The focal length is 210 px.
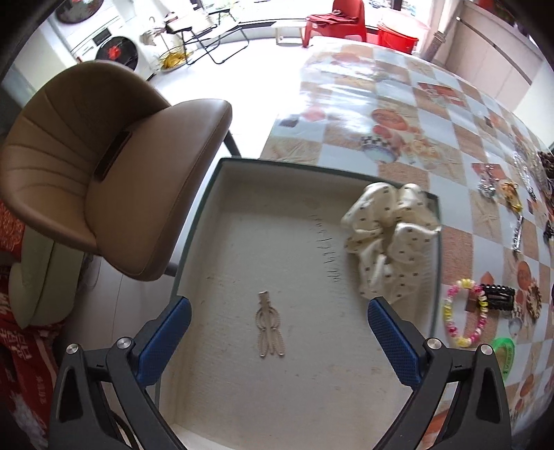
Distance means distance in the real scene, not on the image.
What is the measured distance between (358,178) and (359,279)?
0.286 feet

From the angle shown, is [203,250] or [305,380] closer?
[305,380]

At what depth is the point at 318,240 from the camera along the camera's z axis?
186mm

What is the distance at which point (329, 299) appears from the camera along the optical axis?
0.170m

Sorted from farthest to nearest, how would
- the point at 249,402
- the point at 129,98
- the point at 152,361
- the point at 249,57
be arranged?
the point at 249,57
the point at 129,98
the point at 249,402
the point at 152,361

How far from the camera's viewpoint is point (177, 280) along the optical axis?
6.30 inches

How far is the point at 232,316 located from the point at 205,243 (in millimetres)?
70

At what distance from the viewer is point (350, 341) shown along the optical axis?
15.8cm

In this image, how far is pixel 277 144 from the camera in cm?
23.0

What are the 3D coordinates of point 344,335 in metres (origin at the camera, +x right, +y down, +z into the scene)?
(0.054, 0.082, 0.160)

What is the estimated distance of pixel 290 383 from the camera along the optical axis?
152 millimetres

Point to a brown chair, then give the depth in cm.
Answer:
(103, 172), 43.2 cm

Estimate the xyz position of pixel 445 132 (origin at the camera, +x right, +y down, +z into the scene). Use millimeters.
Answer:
(242, -153, 214)

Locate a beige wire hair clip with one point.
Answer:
[268, 327]

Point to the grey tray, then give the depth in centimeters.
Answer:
(311, 168), 17.8 centimeters

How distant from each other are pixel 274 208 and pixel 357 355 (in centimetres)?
15.3

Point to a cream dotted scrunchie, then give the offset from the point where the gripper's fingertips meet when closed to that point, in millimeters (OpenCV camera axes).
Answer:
(387, 235), offset (87, -36, 26)

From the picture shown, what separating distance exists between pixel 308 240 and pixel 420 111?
0.884 ft

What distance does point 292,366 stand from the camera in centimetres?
15.7

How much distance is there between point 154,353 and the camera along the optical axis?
0.066 m
